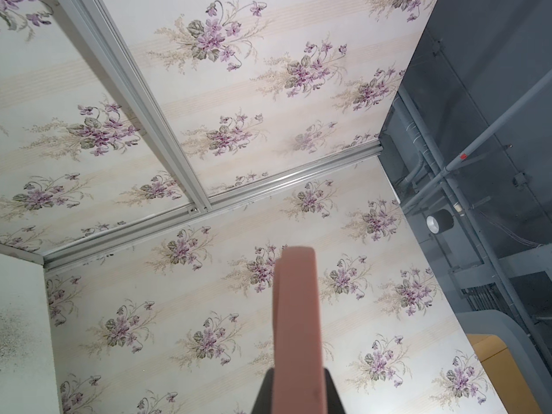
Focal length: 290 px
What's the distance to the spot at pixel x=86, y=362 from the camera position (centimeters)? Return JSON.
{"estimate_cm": 73.3}

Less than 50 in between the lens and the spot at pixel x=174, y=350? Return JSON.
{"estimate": true}

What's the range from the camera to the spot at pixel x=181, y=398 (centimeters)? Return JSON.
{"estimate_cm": 71.1}

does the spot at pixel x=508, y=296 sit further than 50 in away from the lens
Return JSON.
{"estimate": true}

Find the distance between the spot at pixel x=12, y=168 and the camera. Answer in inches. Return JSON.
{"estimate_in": 20.7}

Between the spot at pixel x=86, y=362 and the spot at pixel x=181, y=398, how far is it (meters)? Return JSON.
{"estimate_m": 0.242}

